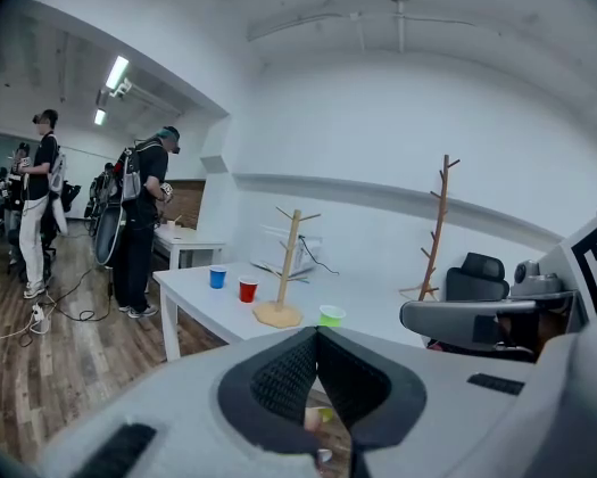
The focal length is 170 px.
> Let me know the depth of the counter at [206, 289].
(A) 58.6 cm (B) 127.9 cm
(A)
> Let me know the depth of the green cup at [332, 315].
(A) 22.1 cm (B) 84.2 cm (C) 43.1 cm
(C)
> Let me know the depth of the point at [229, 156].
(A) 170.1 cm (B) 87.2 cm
(A)
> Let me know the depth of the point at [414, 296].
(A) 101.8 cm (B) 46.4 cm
(A)
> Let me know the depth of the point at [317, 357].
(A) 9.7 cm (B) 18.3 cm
(A)
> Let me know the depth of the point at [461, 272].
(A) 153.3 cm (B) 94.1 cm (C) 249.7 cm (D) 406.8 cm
(B)
